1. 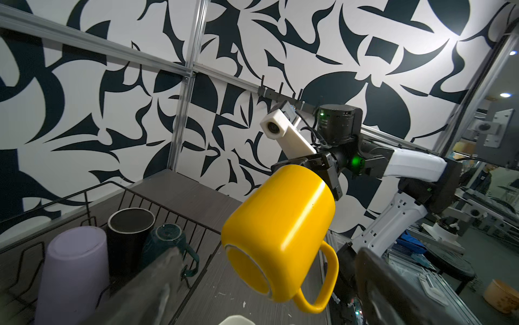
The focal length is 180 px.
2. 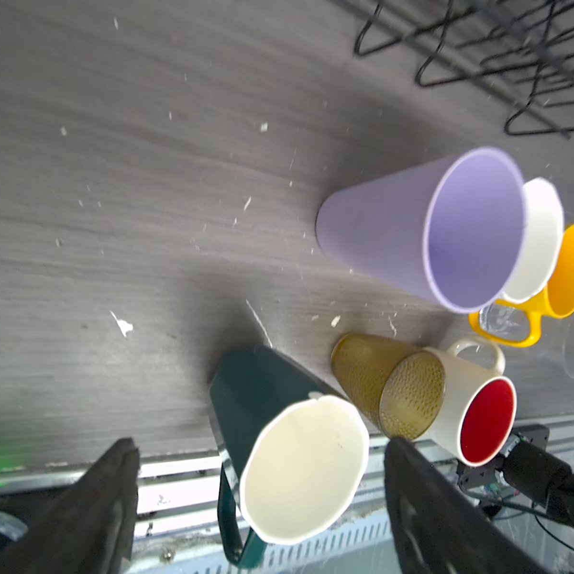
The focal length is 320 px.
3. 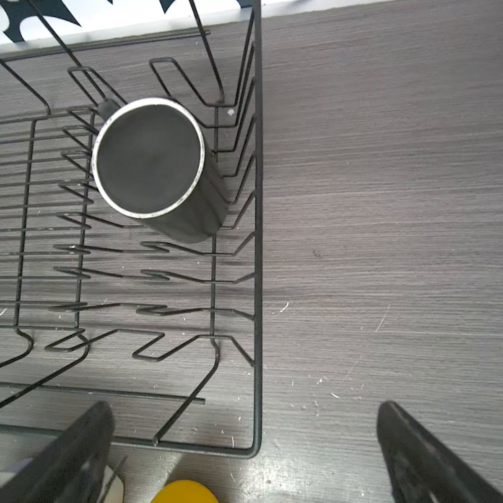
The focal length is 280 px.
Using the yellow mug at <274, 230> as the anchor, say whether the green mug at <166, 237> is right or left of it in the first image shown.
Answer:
Left.
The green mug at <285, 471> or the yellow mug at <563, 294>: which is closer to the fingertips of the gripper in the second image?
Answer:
The green mug.
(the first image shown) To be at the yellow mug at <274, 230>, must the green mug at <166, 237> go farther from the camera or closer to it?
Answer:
Closer.
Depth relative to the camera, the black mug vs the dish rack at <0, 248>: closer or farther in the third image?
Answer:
Closer.
